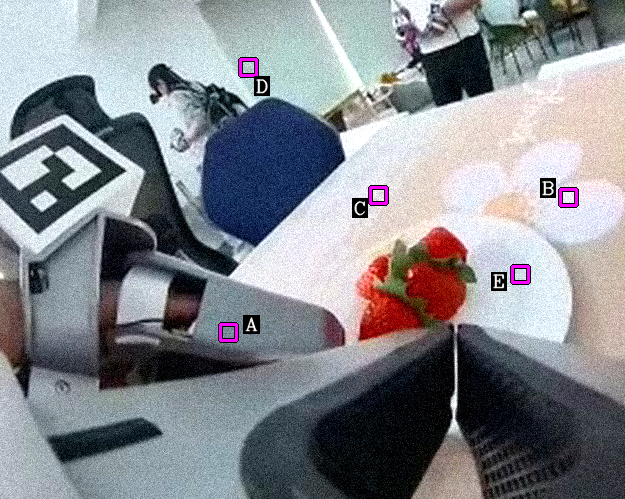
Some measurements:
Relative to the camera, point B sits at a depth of 17.4 cm.
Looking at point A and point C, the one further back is point C.
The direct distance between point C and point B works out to 22.0 cm.
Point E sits 16.5 cm from the camera.
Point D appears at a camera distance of 360.5 cm.
